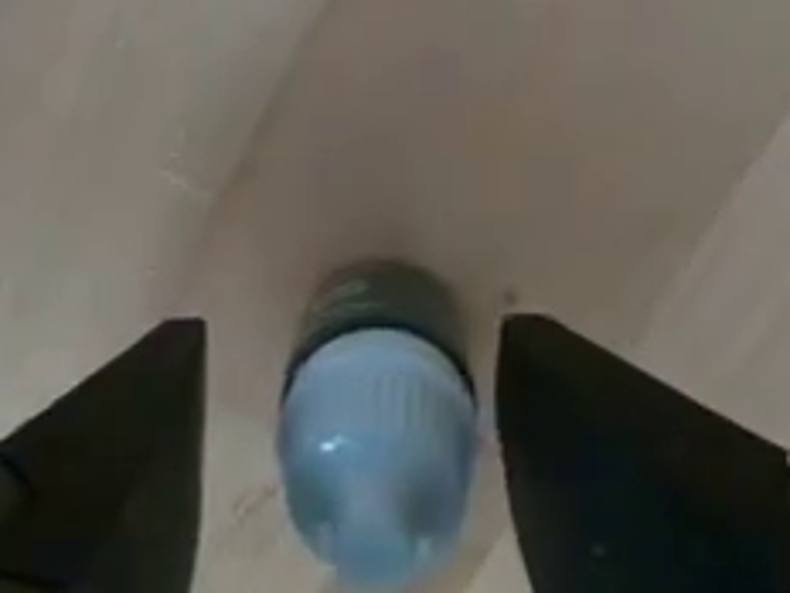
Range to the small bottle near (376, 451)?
9.4 centimeters
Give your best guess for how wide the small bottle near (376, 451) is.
1.8 centimeters
